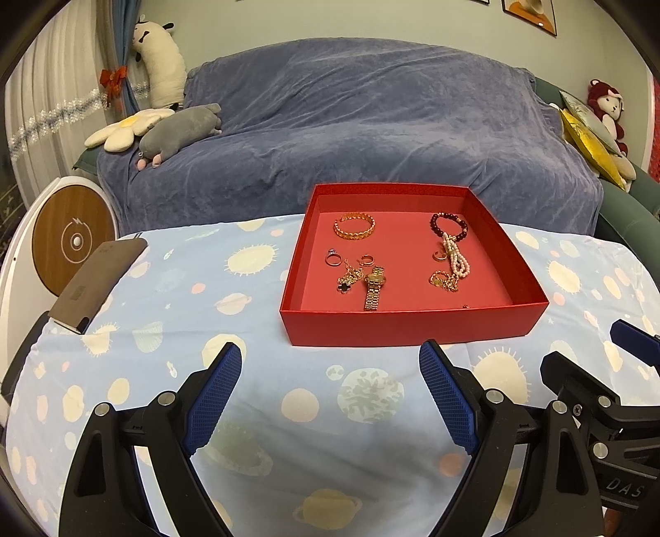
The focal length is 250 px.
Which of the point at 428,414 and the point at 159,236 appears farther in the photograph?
the point at 159,236

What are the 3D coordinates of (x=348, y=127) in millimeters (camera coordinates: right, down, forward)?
(64, -560, 836)

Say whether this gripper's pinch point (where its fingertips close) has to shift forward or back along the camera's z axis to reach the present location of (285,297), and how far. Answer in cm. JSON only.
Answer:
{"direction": "forward", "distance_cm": 7.4}

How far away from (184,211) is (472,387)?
987 millimetres

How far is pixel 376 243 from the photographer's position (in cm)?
32.5

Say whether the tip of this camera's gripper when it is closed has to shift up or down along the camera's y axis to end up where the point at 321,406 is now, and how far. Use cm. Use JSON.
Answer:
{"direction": "down", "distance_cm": 6.4}

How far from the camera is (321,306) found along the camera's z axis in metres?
0.254

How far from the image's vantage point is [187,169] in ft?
2.461

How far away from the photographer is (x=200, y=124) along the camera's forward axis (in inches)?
35.12

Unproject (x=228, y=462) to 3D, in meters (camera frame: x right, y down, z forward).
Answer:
(-0.077, 0.137, 0.143)

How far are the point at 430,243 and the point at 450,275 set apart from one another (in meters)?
0.062

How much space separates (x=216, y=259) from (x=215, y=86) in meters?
1.342

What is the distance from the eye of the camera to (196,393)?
0.230ft

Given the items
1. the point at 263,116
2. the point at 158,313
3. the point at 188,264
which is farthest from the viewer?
the point at 263,116

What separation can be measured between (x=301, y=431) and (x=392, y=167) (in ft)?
2.379

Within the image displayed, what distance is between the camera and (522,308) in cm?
17.3

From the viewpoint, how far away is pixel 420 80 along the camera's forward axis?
2.805 feet

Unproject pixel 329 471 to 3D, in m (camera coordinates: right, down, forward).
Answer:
(-0.001, 0.134, 0.141)

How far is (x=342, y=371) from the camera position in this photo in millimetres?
200

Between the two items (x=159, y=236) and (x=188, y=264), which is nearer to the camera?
(x=188, y=264)

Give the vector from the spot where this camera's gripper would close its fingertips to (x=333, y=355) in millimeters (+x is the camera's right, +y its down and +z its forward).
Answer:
(2, 32, 82)

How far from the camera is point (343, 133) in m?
0.774

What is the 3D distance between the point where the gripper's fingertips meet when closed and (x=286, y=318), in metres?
0.073

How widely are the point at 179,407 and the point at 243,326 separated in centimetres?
18.1

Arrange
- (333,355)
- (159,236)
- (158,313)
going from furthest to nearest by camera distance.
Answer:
(159,236)
(158,313)
(333,355)

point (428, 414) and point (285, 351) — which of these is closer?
point (428, 414)

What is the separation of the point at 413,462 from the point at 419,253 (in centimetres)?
23.6
